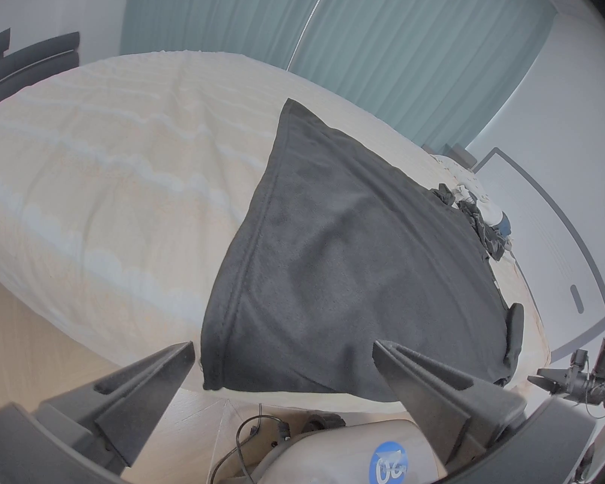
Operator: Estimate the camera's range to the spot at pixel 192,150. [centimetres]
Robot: 15.2 cm, roughly.
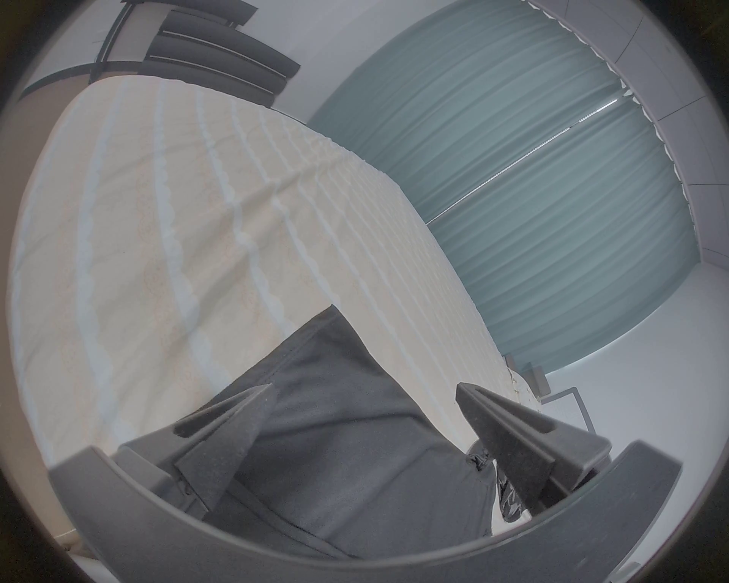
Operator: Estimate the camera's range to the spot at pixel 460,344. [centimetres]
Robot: 55.3 cm, roughly.
